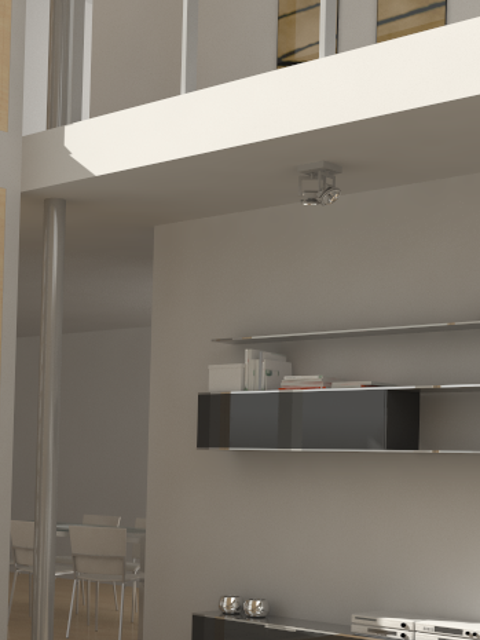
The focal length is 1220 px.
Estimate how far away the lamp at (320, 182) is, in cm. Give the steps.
Edges: (325, 164), (325, 205)
Real size ≈ 19.6 cm
Size in the image = 205 - 164 = 41 px
Distance = focal length * real size / size in the image = 1220 * 19.6 / 41 = 583.2 cm
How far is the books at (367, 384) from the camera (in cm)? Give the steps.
Edges: (330, 385), (396, 384)
Real size ≈ 32.9 cm
Size in the image = sqrt((396 - 330)^2 + (385 - 384)^2) = 66 px
Distance = focal length * real size / size in the image = 1220 * 32.9 / 66 = 608.2 cm
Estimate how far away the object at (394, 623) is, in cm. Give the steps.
Edges: (351, 623), (428, 619)
Real size ≈ 37.1 cm
Size in the image = sqrt((428 - 351)^2 + (623 - 619)^2) = 77 px
Distance = focal length * real size / size in the image = 1220 * 37.1 / 77 = 587.8 cm
